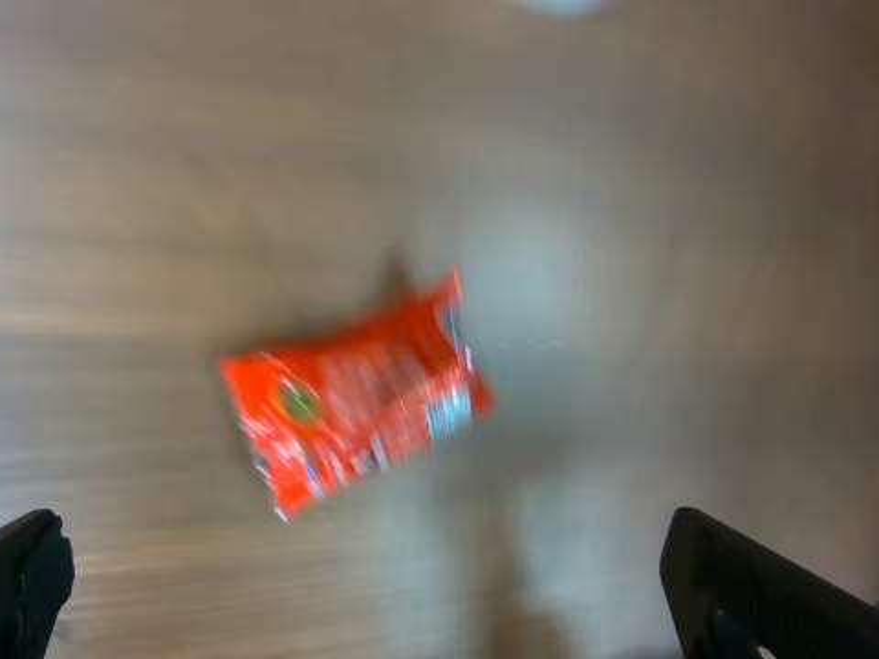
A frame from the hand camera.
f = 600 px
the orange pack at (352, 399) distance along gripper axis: 22 centimetres
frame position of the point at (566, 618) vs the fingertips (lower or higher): lower
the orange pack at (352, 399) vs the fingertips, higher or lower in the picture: higher
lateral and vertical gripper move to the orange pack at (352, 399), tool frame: 1 centimetre left, 11 centimetres down
